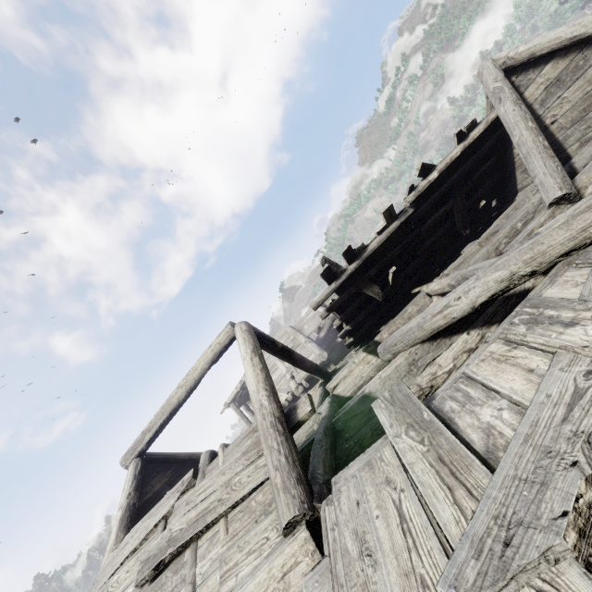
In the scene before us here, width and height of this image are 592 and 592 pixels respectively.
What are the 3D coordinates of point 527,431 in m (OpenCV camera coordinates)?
(1.51, 0.88, 1.93)

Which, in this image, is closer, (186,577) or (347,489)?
(347,489)

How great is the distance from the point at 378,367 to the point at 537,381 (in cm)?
715

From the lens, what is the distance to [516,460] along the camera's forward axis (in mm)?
1838

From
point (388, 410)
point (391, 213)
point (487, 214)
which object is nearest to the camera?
point (388, 410)

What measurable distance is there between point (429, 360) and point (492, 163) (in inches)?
292

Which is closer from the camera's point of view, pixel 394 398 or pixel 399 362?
pixel 394 398

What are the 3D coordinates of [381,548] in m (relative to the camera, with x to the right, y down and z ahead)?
(0.63, 1.87, 2.19)

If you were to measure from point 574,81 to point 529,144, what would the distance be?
2369 mm

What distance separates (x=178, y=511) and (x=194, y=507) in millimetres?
462

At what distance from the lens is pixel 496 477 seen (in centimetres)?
186

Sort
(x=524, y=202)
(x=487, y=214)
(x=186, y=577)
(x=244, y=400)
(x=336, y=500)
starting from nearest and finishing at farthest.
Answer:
(x=336, y=500), (x=186, y=577), (x=524, y=202), (x=487, y=214), (x=244, y=400)

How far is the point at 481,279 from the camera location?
12.9 ft

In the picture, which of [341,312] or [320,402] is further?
[341,312]

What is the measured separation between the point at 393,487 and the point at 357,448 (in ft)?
9.70

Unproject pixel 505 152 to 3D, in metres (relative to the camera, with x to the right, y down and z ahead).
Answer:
(6.46, -4.43, 9.12)

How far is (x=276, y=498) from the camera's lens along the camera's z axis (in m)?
3.42

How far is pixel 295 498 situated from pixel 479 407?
2.16 meters

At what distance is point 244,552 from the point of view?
137 inches

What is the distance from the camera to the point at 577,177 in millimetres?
5594

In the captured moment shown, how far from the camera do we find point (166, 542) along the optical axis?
434 centimetres

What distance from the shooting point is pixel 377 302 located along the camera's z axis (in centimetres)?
1010

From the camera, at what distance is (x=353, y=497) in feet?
9.34
